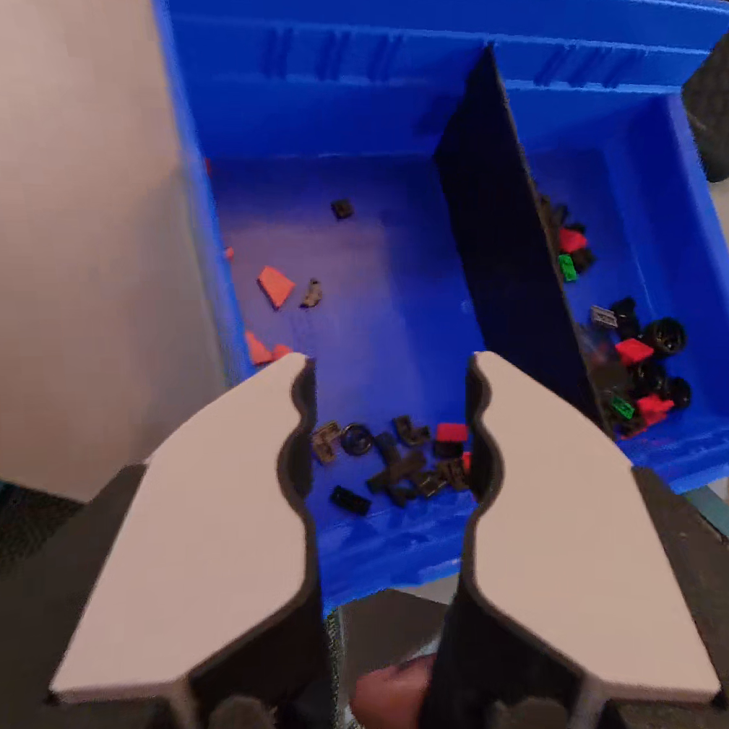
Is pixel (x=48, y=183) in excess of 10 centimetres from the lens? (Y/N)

Y

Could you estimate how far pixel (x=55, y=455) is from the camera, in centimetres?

24.0

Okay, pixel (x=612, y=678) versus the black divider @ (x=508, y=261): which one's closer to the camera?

pixel (x=612, y=678)

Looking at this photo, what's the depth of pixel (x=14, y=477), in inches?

9.2

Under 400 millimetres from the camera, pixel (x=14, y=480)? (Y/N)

Y

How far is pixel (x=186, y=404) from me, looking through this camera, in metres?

0.260

